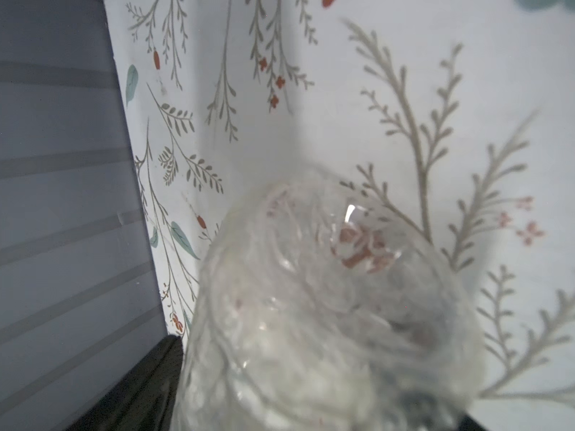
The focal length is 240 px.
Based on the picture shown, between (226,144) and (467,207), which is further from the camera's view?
(226,144)

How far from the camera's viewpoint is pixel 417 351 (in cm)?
7.5

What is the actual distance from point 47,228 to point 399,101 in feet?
0.821

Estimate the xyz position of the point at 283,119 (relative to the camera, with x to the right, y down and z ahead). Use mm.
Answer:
(-2, -35, 93)

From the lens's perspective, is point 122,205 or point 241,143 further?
point 122,205

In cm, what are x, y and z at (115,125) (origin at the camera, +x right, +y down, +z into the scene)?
(-15.1, -7.4, 20.4)

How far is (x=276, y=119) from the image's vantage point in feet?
0.311

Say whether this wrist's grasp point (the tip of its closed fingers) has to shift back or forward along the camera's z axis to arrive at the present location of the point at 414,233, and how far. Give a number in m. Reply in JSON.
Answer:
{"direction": "back", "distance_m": 0.019}

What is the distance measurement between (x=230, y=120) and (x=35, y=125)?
16.3cm

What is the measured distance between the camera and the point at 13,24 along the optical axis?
5.67 inches

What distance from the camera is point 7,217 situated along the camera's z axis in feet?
0.531

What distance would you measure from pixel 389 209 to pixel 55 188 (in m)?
0.237

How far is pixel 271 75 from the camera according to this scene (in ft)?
0.296

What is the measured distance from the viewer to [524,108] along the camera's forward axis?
0.184 ft

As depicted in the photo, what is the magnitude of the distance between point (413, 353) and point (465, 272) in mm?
27

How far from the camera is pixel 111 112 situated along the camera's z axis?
0.199m

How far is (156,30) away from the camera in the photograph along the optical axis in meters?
0.122

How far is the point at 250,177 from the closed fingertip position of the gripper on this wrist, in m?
0.068

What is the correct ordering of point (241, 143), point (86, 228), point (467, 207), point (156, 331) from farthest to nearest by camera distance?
point (156, 331) > point (86, 228) > point (241, 143) > point (467, 207)

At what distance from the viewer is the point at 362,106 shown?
2.97 inches

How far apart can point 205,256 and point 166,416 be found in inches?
3.45

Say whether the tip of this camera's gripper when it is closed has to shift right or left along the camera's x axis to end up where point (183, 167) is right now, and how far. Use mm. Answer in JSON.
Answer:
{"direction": "left", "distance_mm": 58}

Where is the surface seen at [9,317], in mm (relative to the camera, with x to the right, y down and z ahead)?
(-211, 72, 175)

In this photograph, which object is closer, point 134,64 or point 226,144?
point 226,144

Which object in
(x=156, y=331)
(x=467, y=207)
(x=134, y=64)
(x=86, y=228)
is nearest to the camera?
(x=467, y=207)

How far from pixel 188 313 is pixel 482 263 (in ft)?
0.643

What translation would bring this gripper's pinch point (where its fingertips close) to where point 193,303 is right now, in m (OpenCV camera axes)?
(-0.069, 0.016, 0.092)
